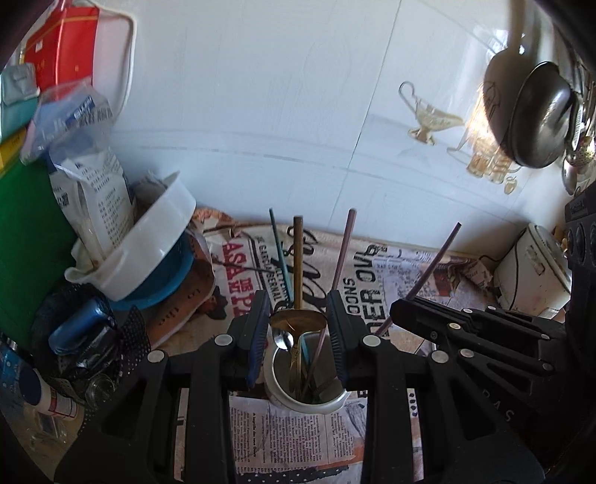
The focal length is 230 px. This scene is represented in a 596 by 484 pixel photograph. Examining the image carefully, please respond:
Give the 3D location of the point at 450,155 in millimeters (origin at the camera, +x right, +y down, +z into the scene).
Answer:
(250, -140, 297)

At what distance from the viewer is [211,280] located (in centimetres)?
29.8

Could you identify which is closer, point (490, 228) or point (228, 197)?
point (228, 197)

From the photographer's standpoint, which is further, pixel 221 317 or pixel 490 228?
pixel 490 228

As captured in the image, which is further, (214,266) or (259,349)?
(214,266)

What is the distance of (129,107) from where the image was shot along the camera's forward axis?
8.78 inches

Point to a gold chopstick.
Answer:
(297, 256)

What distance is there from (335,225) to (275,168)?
0.149m

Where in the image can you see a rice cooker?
[532, 271]

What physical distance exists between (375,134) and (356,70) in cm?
9.7

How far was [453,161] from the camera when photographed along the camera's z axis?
304mm

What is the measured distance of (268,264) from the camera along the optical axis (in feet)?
1.261

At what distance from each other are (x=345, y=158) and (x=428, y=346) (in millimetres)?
344

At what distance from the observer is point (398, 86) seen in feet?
0.762

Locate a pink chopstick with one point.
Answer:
(342, 253)

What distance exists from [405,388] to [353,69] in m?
0.308

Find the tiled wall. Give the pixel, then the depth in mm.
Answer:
(453, 80), 210 mm

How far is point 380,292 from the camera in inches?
15.34

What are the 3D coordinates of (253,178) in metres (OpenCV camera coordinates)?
(-0.068, -0.092, 0.330)

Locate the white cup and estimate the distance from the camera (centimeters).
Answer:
(303, 400), 17.1 centimeters

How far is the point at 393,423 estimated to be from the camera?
41 millimetres

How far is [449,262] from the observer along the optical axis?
1.400ft

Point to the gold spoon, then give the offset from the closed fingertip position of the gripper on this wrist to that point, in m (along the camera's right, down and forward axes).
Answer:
(297, 323), offset (-0.001, 0.013, -0.004)
